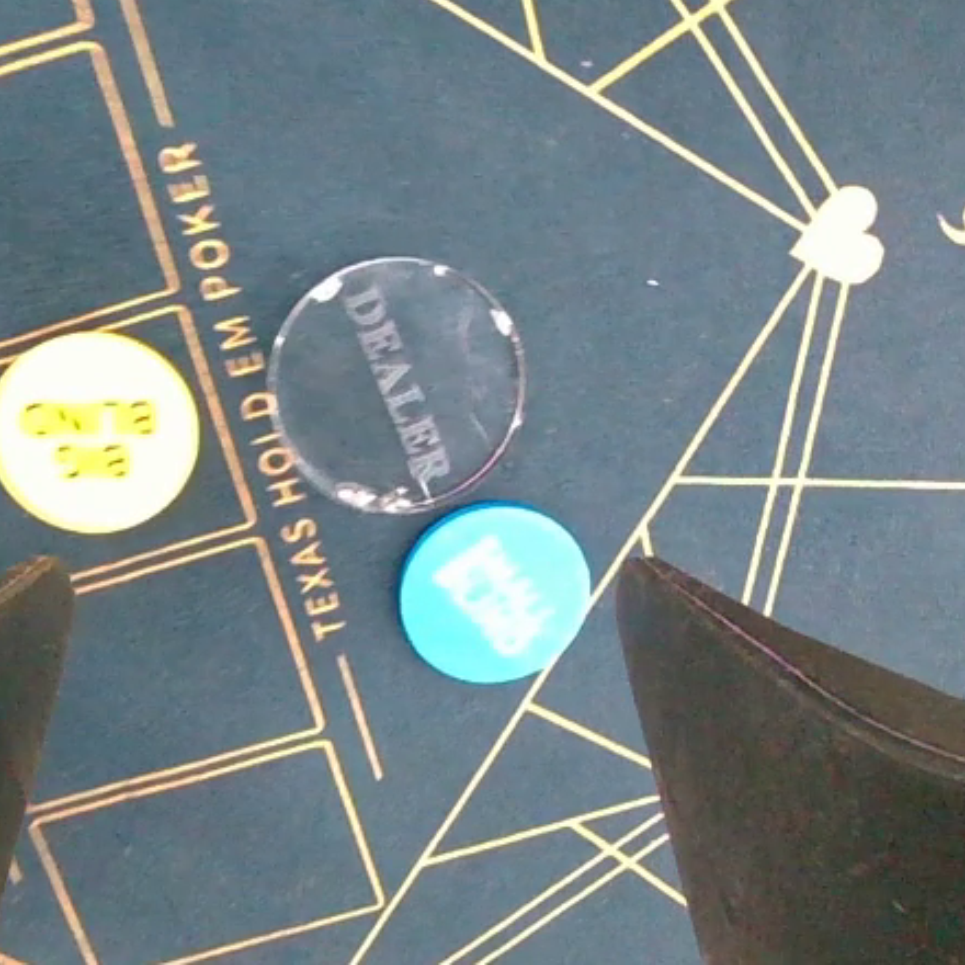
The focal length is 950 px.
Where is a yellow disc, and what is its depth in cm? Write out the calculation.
Position in the image: (88, 422)
Edge pixels: (92, 334), (92, 534)
Span in pixels = 534 - 334 = 200 px
Real span ≈ 5.0 cm
Distance from the camera = focal length × real span / span in pixels = 950 × 5.0 / 200 = 23.8 cm
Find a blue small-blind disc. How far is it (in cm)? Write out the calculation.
Position in the image: (496, 571)
Edge pixels: (400, 593), (588, 593)
Span in pixels = 588 - 400 = 188 px
Real span ≈ 5.0 cm
Distance from the camera = focal length × real span / span in pixels = 950 × 5.0 / 188 = 25.3 cm
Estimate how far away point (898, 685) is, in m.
0.092
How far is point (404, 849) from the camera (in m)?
0.275
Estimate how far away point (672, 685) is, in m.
0.124
